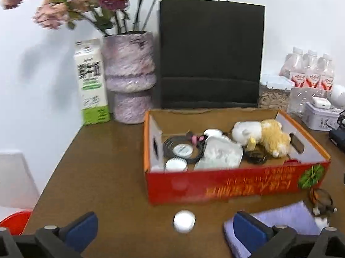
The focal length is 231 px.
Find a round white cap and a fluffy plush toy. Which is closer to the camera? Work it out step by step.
Round white cap: pixel (184, 221), depth ≈ 31.8 cm
Fluffy plush toy: pixel (264, 135), depth ≈ 46.3 cm
Compare the depths: 31.8 < 46.3
Closer to the camera: round white cap
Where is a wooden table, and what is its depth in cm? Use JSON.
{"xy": [107, 173], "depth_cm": 43.0}
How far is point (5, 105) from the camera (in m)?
0.68
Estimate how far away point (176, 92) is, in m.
0.55
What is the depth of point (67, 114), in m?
0.70
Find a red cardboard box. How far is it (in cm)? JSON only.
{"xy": [236, 184], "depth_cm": 33.7}
